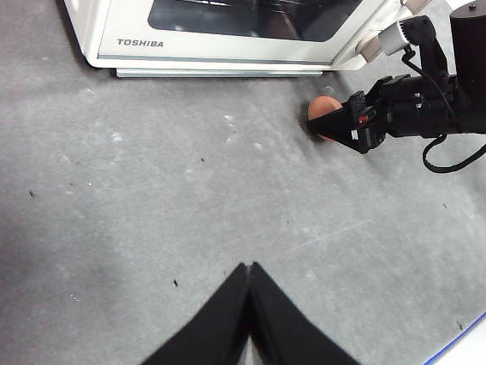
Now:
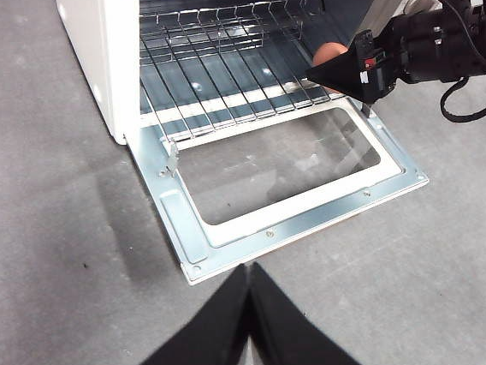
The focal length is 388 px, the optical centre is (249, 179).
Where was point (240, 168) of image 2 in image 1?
[216, 125]
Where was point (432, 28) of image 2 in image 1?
moved
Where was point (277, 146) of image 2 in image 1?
[256, 112]
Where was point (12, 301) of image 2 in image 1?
out of view
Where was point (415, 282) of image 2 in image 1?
[376, 265]
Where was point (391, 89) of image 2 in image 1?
moved
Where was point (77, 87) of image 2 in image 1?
out of view
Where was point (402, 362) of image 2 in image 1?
[362, 341]
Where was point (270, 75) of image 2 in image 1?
hidden
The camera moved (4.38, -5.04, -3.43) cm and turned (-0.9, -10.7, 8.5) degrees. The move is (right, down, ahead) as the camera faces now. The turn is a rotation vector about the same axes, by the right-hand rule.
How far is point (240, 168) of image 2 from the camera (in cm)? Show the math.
In image 1: (216, 125)
Lens distortion: small
With the camera's turn undone = (216, 125) rotated by (0.9, 10.7, -8.5) degrees = (280, 119)
Shift in y = 119 - 168 = -49 px
Pixels from centre = 119 - 179 = -60 px
Depth = (focal length · move down - pixels from centre · move ahead) / shift = (388 · (-5.04) - (-60) · (-3.43)) / (-49) = (-1955.52 - 205.8) / (-49) = -2161.32 / (-49) = 44.1 cm
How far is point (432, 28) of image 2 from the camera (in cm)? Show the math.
In image 1: it moved, so can't triangulate
Depth by eye ≈ 34.3 cm
